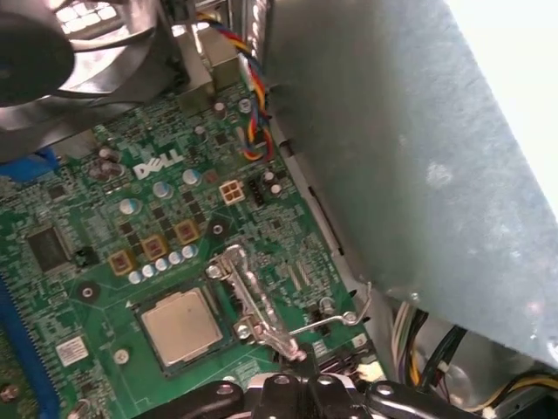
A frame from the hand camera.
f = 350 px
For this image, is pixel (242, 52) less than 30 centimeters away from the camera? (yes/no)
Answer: Yes.
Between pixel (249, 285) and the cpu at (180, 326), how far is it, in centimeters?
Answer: It's about 4.1 centimeters.
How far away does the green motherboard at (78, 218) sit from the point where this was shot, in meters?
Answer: It's about 0.183 meters away.
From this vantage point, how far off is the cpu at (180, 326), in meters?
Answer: Looks like 0.179 meters.
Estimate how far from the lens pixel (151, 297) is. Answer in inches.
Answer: It's 7.2 inches away.
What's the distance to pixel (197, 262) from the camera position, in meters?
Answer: Roughly 0.187 meters from the viewpoint.
